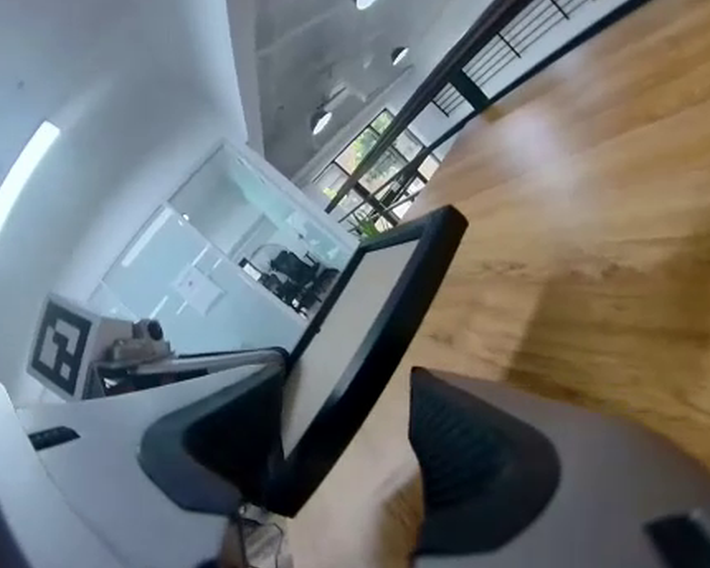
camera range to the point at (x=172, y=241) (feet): 7.0
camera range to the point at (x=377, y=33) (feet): 12.6
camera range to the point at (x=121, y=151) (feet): 5.7
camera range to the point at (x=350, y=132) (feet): 16.0
